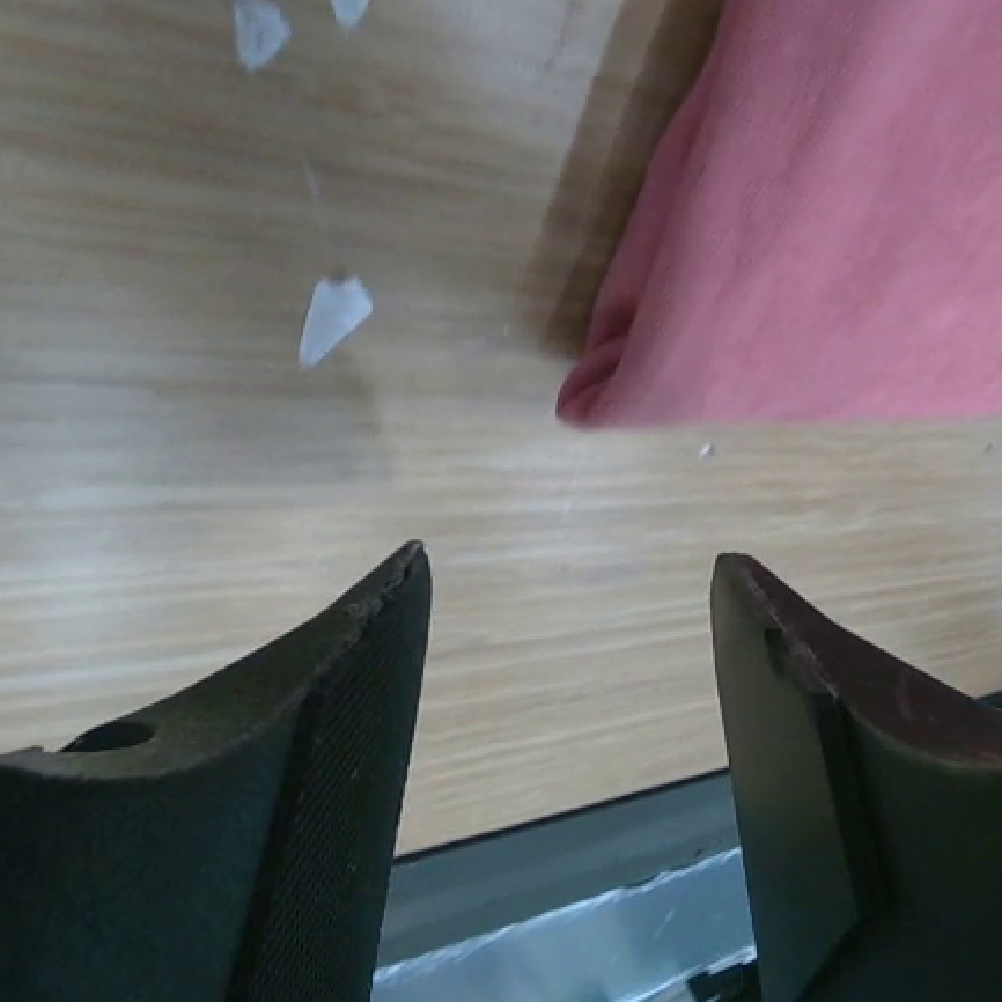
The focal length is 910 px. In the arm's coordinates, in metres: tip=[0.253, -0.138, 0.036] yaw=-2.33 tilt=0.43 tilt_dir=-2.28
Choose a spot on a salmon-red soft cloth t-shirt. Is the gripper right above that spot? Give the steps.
Salmon-red soft cloth t-shirt: at (998, 151)
Spot straight below the gripper: (513, 446)
Gap right in the picture: about 0.075 m
Gap up in the picture: about 0.052 m
Picture right, in the arm's axes = (cos(yaw), sin(yaw)) = (cos(-2.33), sin(-2.33)) = (-0.688, -0.725)
Picture up, in the arm's axes = (-sin(yaw), cos(yaw)) = (0.725, -0.688)
Move = gap right * picture right + gap up * picture up = 0.075 * (-0.688, -0.725) + 0.052 * (0.725, -0.688) = (-0.014, -0.090) m
New position = tip + move = (0.253, -0.138) + (-0.014, -0.090) = (0.239, -0.228) m
Length of the move = sqrt((-0.014)^2 + (-0.090)^2) = 0.091 m
Lined up (within 0.02 m)? 0.091 >= 0.02, so no
